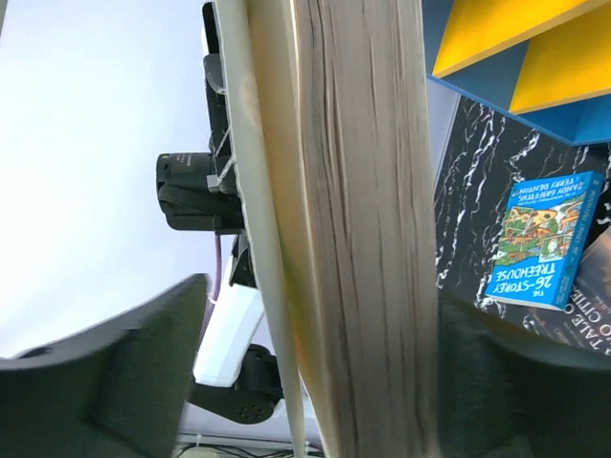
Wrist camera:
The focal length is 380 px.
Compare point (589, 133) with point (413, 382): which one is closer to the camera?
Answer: point (413, 382)
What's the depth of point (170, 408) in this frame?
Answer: 11.1 centimeters
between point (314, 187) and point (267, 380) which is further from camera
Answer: point (267, 380)
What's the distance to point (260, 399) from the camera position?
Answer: 48.6 centimeters
